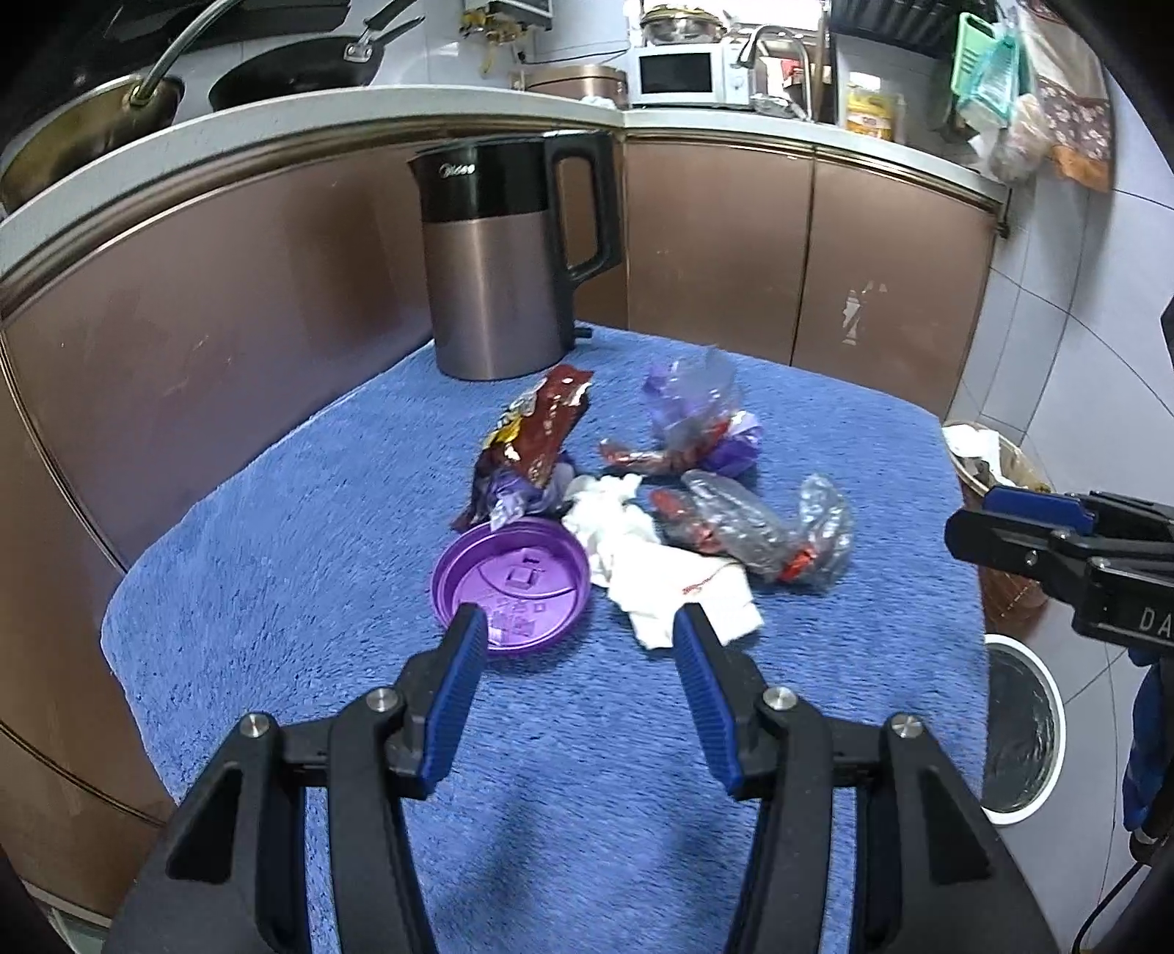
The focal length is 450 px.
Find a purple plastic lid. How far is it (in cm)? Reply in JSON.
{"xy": [527, 574], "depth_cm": 23.2}
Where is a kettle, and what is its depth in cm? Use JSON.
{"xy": [503, 282], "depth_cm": 36.8}
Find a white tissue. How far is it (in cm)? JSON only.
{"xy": [650, 577], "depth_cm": 21.5}
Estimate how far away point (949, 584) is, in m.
0.205
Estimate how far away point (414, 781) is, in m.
0.061
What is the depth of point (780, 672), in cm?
18.6
